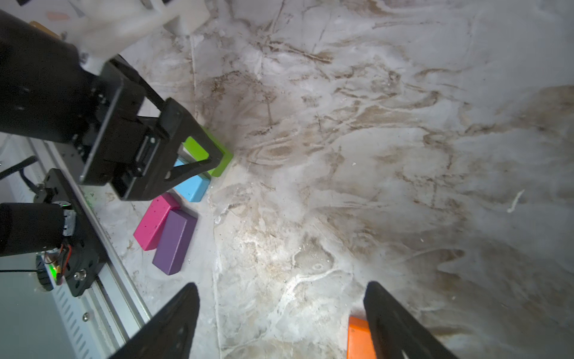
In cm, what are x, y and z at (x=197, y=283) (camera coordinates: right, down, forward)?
(-9.3, 10.7, 22.0)

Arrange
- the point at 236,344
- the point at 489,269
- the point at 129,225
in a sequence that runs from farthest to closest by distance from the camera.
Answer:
the point at 129,225
the point at 236,344
the point at 489,269

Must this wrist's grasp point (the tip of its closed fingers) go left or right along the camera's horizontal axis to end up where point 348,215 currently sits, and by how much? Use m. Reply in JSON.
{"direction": "right", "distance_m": 0.057}

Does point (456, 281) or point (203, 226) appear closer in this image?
point (456, 281)

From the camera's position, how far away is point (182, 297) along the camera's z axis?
82 mm

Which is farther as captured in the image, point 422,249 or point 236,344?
point 236,344

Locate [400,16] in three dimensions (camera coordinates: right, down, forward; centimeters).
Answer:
(10.8, -13.8, 18.4)

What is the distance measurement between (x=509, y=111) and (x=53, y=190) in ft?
1.849

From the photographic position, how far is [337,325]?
0.168 metres

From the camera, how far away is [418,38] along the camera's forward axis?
17.7 centimetres

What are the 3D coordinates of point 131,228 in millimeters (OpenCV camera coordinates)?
(-198, 62, 264)

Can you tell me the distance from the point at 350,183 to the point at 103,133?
0.177 meters

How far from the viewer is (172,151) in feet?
0.452

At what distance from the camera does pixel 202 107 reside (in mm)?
250

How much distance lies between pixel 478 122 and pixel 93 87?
0.872 feet

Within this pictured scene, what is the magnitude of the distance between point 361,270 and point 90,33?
0.240 meters

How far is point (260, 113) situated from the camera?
0.221 meters

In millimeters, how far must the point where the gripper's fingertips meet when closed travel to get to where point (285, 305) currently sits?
106

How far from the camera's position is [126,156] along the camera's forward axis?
128 millimetres

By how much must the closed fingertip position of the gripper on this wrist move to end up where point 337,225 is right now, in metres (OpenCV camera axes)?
(0.048, -0.012, 0.083)

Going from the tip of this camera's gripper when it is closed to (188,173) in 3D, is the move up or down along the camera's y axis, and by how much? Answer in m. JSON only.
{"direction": "up", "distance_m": 0.055}

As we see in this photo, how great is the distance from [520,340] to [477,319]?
0.075ft

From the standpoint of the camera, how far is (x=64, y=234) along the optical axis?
0.280 meters

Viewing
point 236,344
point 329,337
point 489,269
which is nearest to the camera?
point 489,269

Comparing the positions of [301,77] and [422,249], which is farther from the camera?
[301,77]

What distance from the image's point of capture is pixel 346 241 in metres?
0.174

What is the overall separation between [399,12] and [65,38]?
0.256m
